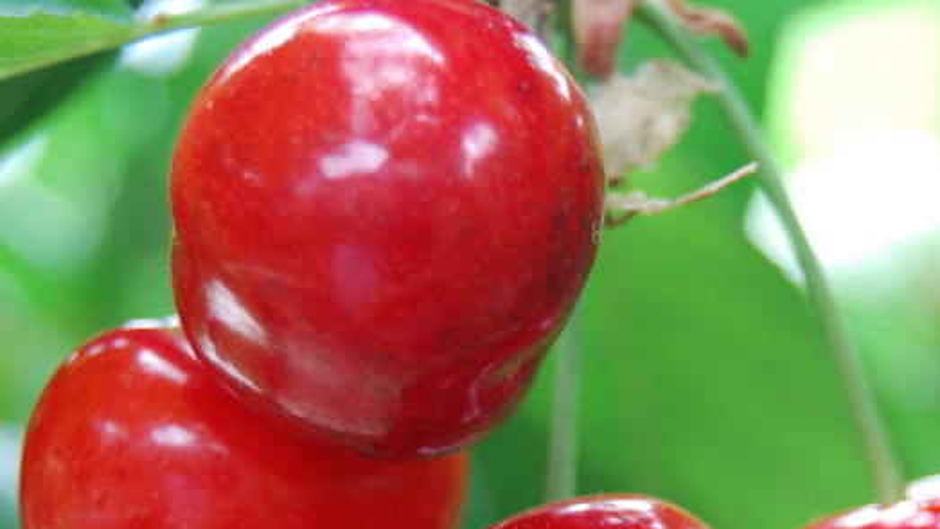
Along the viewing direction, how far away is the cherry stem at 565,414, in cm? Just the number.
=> 11.0
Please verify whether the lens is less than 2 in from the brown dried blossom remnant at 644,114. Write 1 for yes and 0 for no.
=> 0
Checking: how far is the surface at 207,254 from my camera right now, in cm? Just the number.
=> 9.2
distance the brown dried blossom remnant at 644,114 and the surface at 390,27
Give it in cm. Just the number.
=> 2.4
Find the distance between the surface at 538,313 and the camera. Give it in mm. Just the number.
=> 94
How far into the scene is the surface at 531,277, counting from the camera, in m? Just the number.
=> 0.092
